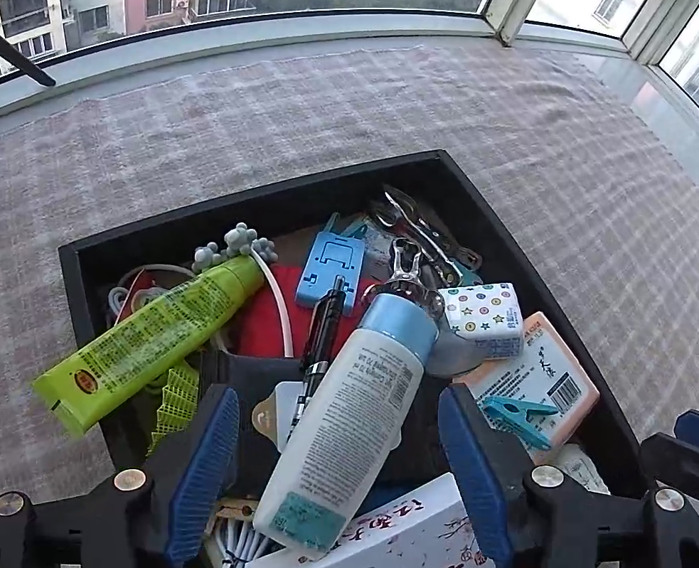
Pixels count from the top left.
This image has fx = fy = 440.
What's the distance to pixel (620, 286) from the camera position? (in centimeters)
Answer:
42.3 centimetres
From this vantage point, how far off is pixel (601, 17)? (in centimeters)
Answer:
83.5 centimetres
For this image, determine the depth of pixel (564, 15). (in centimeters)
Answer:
77.0 centimetres
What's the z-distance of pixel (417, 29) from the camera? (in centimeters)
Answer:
57.4 centimetres
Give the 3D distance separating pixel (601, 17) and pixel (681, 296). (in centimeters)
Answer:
82.8 centimetres
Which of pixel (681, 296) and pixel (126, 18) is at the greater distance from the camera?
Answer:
pixel (681, 296)
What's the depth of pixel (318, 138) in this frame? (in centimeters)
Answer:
40.9 centimetres
